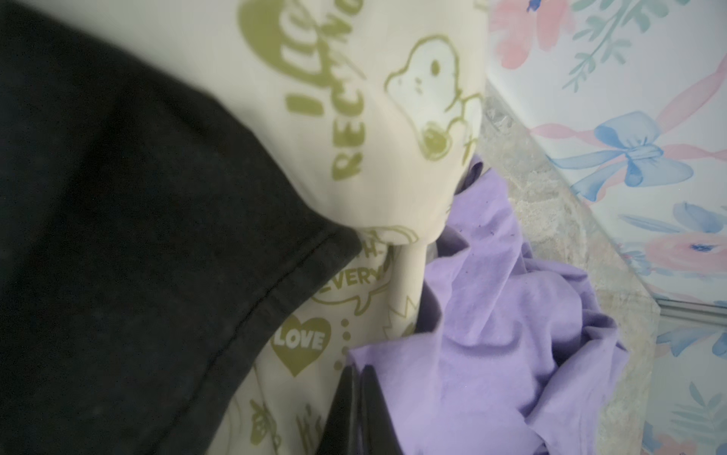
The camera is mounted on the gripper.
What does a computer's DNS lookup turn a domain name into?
An IP address
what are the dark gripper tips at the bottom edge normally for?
They are used to grasp and hold objects.
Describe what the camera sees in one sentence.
A close-up of a black fabric item, a cream fabric with green cartoon prints and a crumpled purple cloth, next to a surface with a floral and bow pattern.
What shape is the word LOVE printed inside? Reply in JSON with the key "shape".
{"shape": "heart"}
For this image, determine the depth of the cloth located at (491, 355).
221 millimetres
